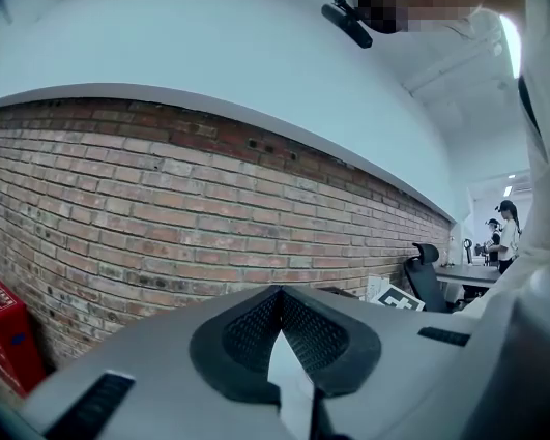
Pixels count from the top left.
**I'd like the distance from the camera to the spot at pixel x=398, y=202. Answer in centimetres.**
103.7 centimetres

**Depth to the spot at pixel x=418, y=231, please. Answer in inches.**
46.5 inches

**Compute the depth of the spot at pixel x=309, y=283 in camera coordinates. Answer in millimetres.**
705 millimetres

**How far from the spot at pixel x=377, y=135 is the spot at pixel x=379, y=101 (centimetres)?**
38.8 centimetres

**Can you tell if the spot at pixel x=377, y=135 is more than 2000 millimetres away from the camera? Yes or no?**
no

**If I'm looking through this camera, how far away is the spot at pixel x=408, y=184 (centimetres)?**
87.6 centimetres

